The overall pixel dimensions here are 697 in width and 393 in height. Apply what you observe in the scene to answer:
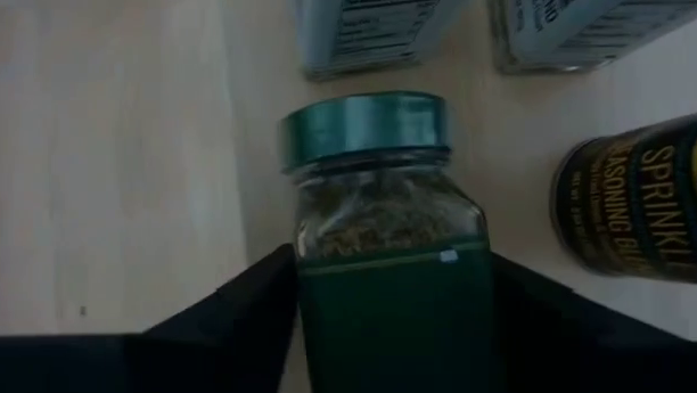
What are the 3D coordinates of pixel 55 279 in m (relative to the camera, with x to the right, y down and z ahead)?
(-0.195, 0.055, 0.241)

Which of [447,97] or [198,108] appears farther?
[198,108]

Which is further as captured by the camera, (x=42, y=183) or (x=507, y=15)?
(x=42, y=183)

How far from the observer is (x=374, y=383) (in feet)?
0.242

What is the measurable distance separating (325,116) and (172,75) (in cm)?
23.2

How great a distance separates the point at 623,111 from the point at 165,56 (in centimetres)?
27.6

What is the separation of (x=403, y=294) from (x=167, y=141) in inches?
9.39

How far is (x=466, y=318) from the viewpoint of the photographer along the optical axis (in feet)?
0.248

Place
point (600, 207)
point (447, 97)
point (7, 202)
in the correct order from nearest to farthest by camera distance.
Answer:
point (600, 207) < point (447, 97) < point (7, 202)

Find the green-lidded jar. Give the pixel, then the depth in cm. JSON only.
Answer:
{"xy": [371, 207], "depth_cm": 7.7}

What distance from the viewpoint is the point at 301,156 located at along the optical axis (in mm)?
82

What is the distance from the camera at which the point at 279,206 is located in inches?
4.97

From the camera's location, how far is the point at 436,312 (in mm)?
75

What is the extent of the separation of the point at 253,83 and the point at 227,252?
16.1cm

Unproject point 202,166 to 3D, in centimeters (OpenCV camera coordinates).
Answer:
(-10.4, -2.1, 26.1)

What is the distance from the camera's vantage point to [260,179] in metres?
0.126

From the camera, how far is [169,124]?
260mm

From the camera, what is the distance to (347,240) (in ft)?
0.248
